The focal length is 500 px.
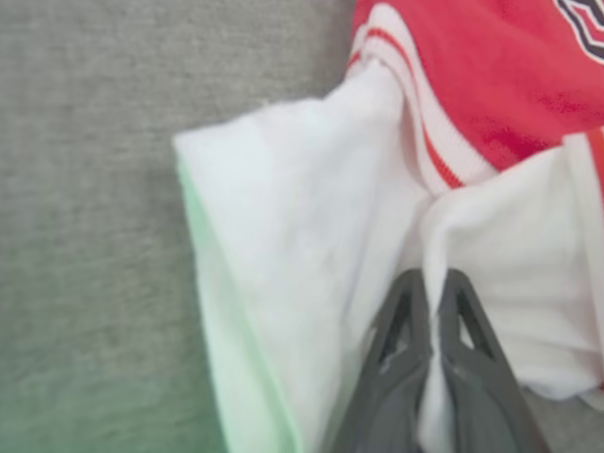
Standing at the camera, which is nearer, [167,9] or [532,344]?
[532,344]

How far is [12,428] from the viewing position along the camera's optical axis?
0.269ft

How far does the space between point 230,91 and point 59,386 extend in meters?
0.062

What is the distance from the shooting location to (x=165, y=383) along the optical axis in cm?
8.7

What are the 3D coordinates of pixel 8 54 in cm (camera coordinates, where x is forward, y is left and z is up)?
(10.7, 5.4, 3.2)

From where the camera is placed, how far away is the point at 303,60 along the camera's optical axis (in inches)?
4.67

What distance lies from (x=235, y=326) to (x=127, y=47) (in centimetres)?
6.4

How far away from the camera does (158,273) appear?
0.093m

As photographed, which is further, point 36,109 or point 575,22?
point 575,22

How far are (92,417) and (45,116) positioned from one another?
5.3 centimetres

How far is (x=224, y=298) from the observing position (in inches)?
3.38

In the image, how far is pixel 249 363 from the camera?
0.082 meters

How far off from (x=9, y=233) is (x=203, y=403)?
0.135ft

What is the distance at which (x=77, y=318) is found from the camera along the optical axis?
8.8 centimetres

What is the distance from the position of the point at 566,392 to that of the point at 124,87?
10.7cm

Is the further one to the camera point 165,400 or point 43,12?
point 43,12

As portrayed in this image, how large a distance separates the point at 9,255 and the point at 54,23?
5.0 centimetres

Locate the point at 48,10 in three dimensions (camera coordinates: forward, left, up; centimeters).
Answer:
(11.3, 5.0, 4.4)

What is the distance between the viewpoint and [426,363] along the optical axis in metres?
0.072

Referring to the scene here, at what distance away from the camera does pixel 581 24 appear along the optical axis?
144 millimetres

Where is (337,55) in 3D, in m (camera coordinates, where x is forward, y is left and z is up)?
(0.122, -0.008, 0.042)
